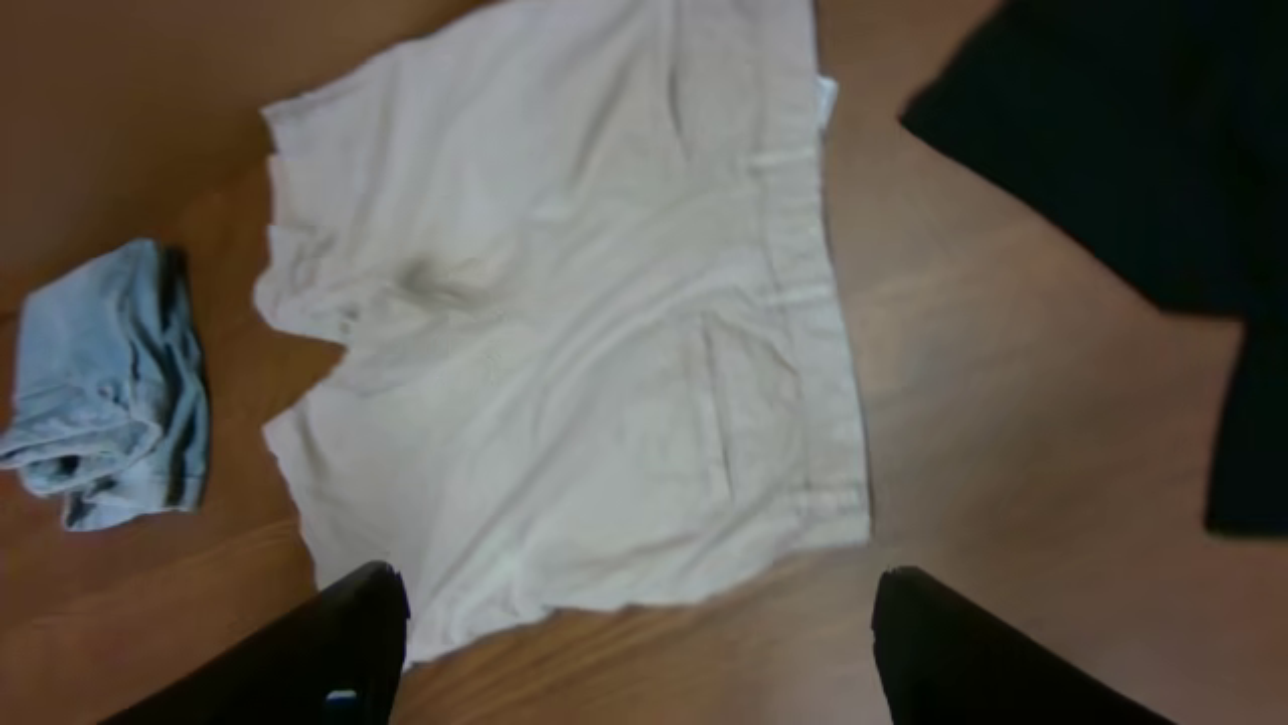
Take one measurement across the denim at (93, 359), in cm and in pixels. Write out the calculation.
Actual span ≈ 27.9 cm
Edges: (81, 266), (116, 523)
Apparent span = √((116 − 81)² + (523 − 266)²) = 259 px
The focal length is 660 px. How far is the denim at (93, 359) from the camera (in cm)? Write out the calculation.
Distance from the camera = focal length × actual span ÷ apparent span = 660 × 27.9 ÷ 259 = 71.1 cm
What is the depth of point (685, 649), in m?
0.48
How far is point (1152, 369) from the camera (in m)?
0.39
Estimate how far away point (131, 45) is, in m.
0.51
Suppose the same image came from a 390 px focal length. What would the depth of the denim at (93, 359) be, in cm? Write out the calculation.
Distance from the camera = focal length × actual span ÷ apparent span = 390 × 27.9 ÷ 259 = 42.0 cm
